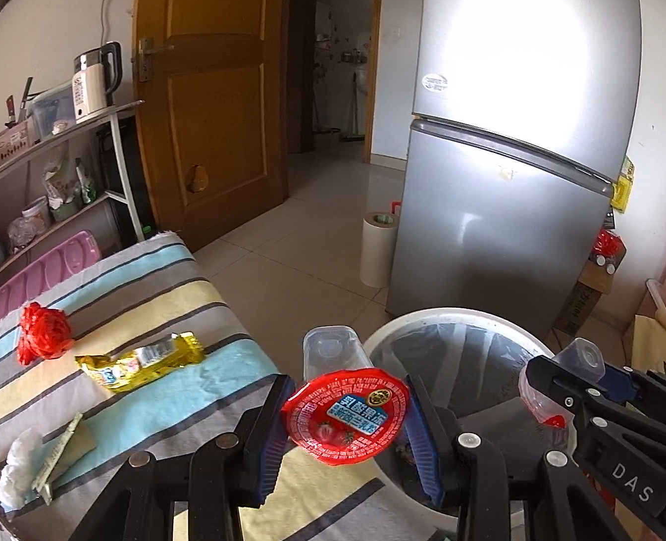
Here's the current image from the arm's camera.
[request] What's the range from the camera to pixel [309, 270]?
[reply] 117.5 cm
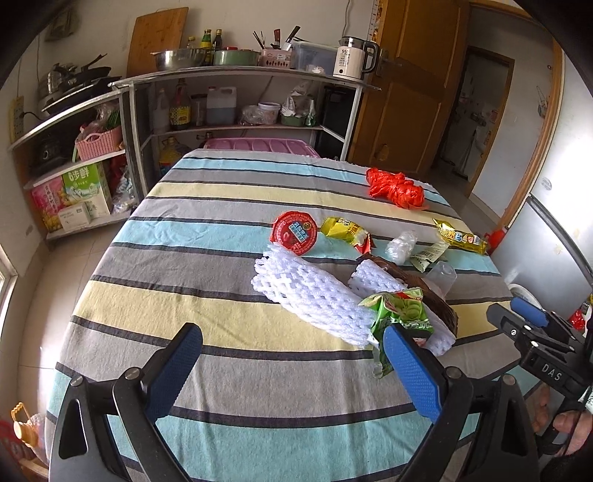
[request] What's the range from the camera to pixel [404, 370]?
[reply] 8.2 cm
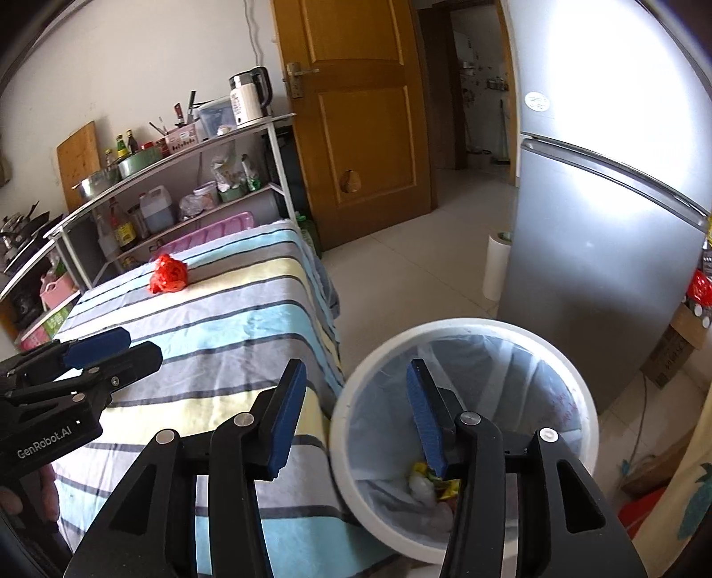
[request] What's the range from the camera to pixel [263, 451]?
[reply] 6.5 cm
